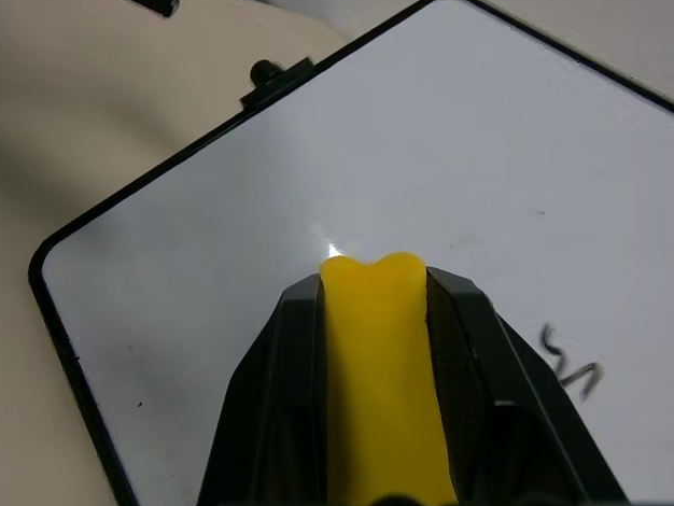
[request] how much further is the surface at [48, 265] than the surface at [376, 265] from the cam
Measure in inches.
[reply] 0.9 inches.
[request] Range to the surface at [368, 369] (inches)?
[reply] 3.5 inches.
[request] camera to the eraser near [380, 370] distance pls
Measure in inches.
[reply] 3.5 inches.
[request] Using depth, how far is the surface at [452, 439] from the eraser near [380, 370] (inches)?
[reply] 0.8 inches.
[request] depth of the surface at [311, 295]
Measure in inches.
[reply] 3.3 inches.
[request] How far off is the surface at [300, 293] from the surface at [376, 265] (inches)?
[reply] 0.9 inches.
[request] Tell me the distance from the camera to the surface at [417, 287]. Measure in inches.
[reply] 3.8 inches.
